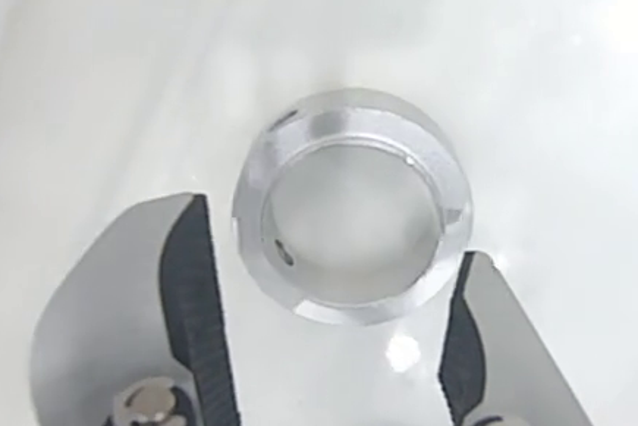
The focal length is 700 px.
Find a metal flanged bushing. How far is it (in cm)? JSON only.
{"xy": [354, 207], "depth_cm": 15.4}
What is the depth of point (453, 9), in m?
0.135
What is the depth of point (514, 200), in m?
0.153
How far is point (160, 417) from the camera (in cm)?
8.9
